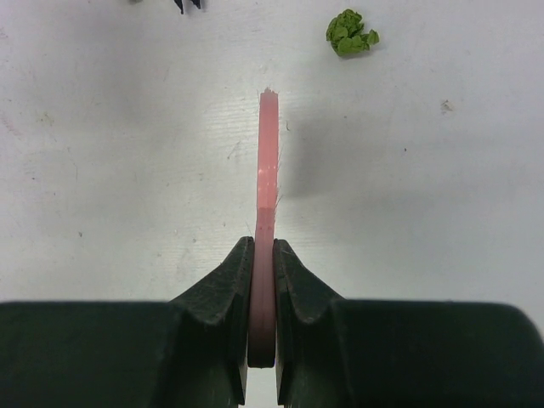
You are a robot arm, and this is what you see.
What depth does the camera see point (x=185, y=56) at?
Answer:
32.1 cm
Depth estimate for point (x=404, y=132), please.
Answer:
30.8 cm
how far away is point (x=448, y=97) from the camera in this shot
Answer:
29.8 cm
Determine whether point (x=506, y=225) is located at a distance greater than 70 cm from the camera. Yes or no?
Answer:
no
